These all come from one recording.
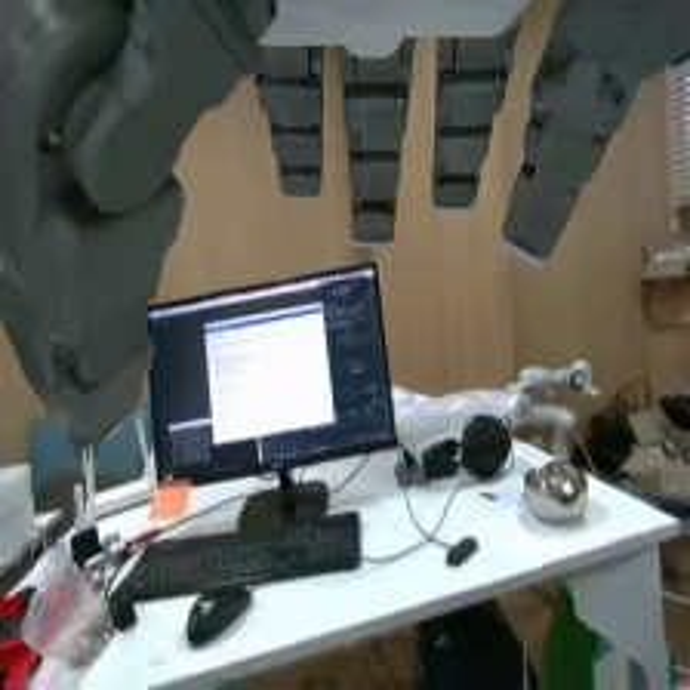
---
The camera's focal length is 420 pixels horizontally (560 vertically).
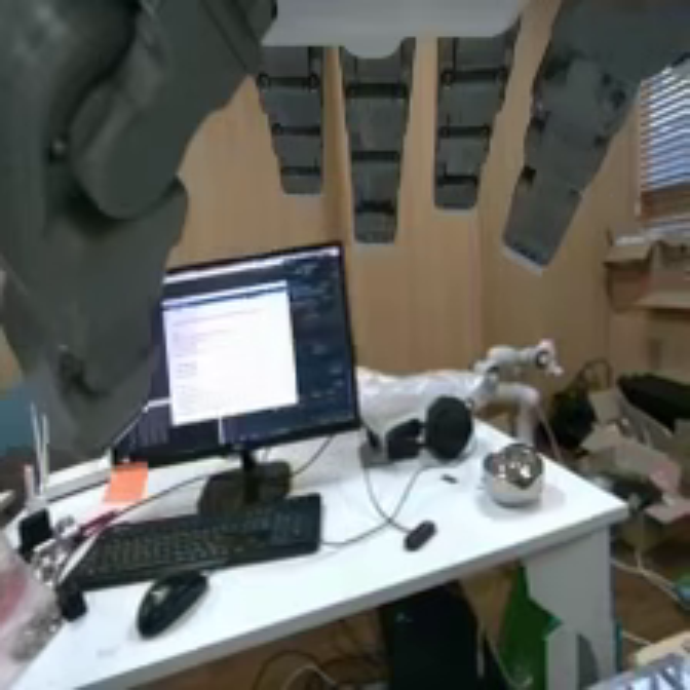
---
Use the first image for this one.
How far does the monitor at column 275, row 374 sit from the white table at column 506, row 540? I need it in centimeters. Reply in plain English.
Roughly 54.0 centimeters in a straight line.

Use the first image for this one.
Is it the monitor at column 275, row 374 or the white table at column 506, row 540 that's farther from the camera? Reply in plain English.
Farther: the monitor

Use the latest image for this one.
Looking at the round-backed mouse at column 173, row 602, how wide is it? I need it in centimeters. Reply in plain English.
About 6.0 centimeters, judging by the image.

